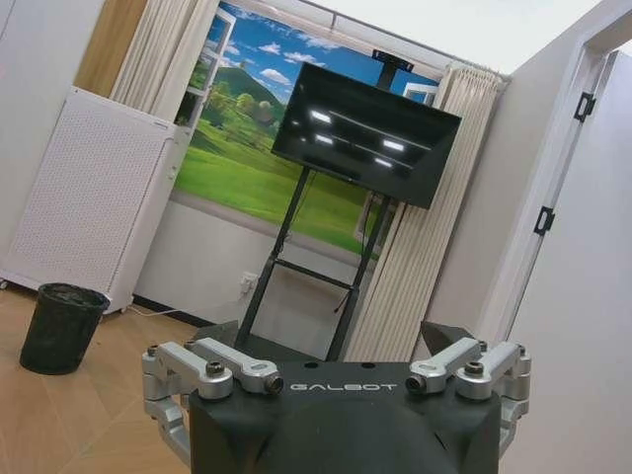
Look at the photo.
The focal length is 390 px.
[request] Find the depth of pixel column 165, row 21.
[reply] Around 2.22 m.
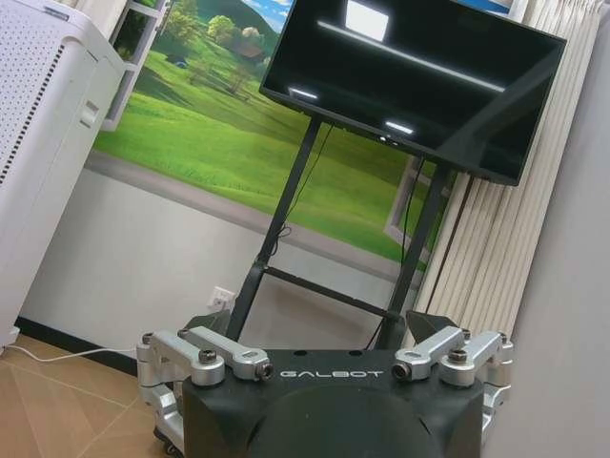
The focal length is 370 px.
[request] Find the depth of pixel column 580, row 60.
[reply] Around 1.44 m.
